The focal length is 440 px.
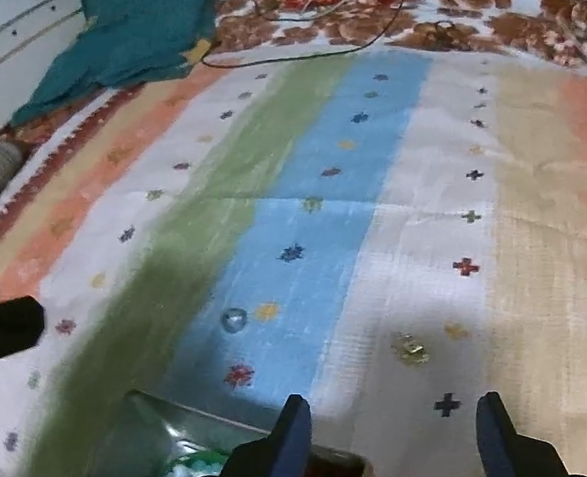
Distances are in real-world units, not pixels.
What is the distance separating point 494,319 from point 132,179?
43.6cm

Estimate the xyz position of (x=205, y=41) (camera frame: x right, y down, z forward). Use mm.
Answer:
(-204, -413, 843)

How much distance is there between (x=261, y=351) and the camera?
0.979ft

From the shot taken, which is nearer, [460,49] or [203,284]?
[203,284]

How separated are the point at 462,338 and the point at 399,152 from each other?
0.764 ft

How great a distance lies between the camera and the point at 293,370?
0.282 m

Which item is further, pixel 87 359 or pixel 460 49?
pixel 460 49

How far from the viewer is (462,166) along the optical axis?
0.396 meters

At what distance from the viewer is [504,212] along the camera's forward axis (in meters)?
0.337

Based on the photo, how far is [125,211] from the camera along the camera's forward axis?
1.517 feet

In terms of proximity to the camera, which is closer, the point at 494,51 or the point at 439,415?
the point at 439,415

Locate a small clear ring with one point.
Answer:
(234, 320)

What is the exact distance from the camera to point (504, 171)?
38.3 centimetres

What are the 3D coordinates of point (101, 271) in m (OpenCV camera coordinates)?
(-0.191, 0.025, 0.398)

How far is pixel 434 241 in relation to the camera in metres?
0.332

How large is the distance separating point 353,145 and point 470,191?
14.7 centimetres

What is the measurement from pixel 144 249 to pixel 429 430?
30.5cm

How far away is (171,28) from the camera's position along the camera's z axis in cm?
82.6

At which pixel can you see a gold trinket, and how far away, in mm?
(410,347), 270 mm
